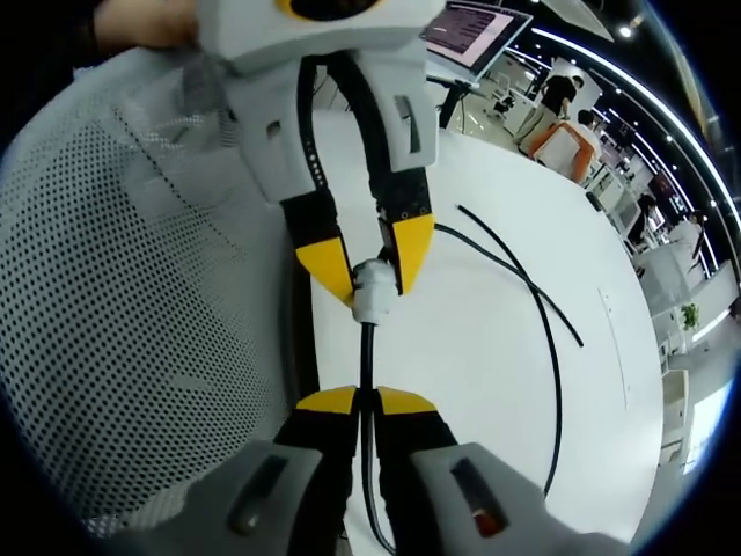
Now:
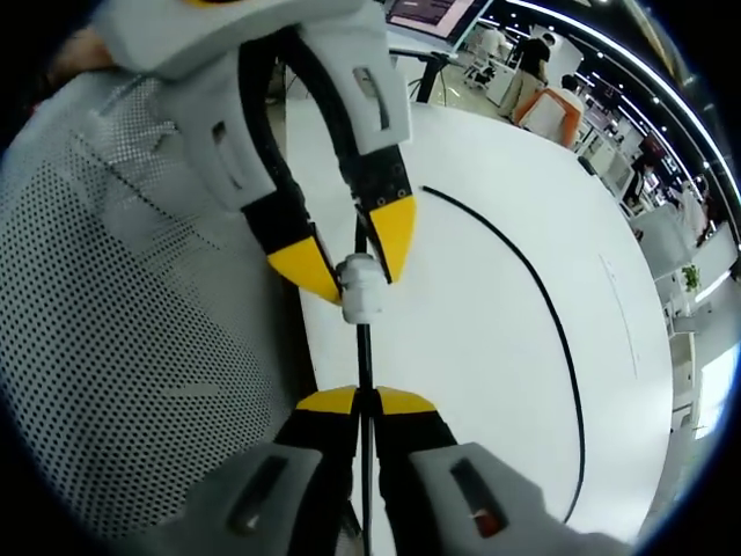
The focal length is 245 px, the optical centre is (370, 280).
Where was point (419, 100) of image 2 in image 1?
[440, 126]
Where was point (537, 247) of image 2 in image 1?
[540, 275]
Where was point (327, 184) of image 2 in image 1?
[347, 194]
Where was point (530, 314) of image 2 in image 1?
[528, 337]
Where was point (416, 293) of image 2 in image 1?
[422, 305]
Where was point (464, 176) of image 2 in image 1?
[477, 202]
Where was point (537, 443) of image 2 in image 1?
[525, 462]
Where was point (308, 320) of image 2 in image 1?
[317, 318]
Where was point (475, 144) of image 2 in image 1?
[489, 172]
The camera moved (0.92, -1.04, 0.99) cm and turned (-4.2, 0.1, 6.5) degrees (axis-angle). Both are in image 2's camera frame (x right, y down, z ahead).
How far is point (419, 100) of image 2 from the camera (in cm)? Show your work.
In image 1: (440, 126)
Lens distortion: too large to triangulate
Depth by eye ≈ 55.9 cm
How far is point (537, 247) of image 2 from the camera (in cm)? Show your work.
In image 1: (540, 275)
Lens distortion: too large to triangulate
Depth by eye ≈ 29.5 cm
